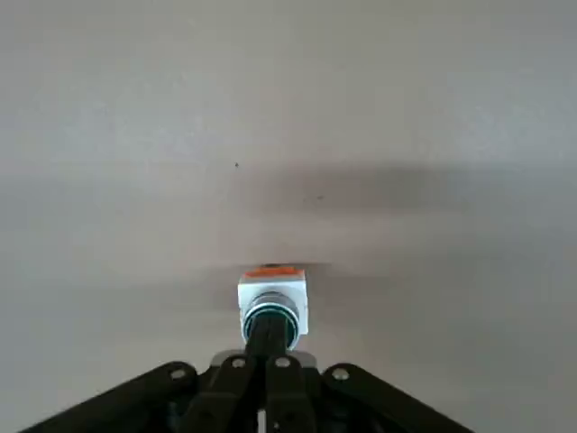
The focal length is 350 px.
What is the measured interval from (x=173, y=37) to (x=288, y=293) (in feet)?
0.542

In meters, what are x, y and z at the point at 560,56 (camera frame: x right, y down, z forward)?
(0.165, -0.101, 0.212)

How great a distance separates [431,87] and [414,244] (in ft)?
0.325

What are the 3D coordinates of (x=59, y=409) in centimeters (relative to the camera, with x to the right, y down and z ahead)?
(-16.4, 13.3, 24.7)

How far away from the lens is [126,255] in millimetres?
229

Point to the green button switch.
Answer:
(272,309)

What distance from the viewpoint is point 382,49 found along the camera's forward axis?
0.689 feet

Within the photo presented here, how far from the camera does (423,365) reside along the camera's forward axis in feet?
0.802

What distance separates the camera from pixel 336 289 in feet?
0.769

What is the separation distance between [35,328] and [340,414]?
23.3 cm

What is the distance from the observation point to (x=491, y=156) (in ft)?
0.726

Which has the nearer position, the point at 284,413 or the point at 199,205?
the point at 284,413

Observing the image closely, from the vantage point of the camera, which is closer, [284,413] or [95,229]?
[284,413]

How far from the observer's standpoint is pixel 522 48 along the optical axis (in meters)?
0.211

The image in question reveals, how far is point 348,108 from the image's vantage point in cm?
21.5

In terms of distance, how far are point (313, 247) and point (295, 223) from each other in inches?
0.79

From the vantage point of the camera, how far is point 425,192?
225mm
